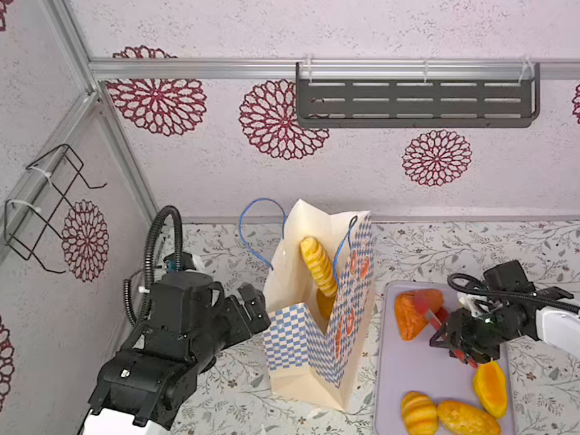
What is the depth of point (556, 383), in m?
0.951
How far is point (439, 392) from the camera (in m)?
0.916
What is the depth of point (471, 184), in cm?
121.6
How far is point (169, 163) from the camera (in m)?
1.139
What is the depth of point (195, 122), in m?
1.064
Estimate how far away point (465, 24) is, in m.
0.899
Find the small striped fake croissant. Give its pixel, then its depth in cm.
(420, 413), 86.7 cm
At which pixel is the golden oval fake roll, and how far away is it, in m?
(466, 422), 0.843 m
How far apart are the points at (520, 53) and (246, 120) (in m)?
0.599
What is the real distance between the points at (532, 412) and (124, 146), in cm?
105.3
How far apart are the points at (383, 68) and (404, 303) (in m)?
0.485
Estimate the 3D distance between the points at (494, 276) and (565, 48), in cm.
51.9
